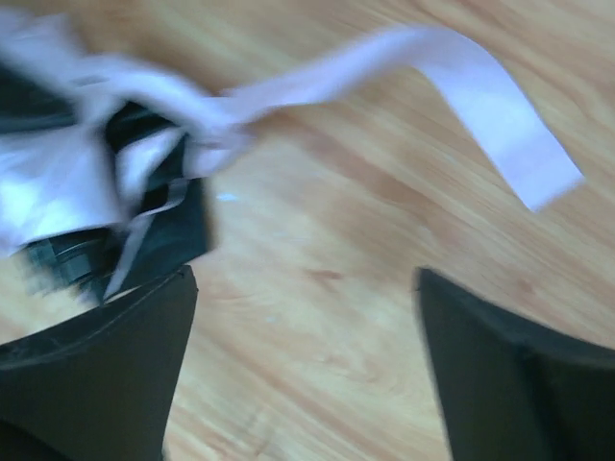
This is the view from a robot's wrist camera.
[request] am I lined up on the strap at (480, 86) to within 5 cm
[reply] No
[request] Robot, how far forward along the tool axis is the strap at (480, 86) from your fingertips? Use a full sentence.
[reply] Along where the gripper points, the separation between its tips and the strap at (480, 86) is 4.4 in.
